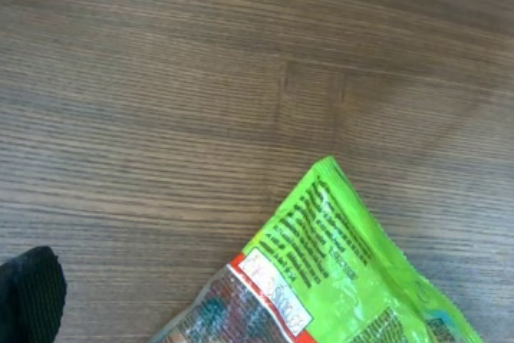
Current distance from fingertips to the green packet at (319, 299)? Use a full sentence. The green packet at (319, 299) is located 5.7 inches from the end effector's fingertips.
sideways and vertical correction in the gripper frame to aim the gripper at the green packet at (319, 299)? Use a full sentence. It's 0.4 inches to the right and 4.4 inches down in the gripper's frame.
